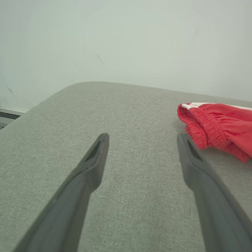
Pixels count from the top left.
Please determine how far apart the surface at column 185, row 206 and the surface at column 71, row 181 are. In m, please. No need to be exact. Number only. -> 0.15
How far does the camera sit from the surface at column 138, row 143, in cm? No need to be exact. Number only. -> 25
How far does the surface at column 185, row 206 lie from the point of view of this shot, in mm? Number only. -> 175
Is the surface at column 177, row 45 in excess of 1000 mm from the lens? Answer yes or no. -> No
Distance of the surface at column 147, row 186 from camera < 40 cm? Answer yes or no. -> Yes
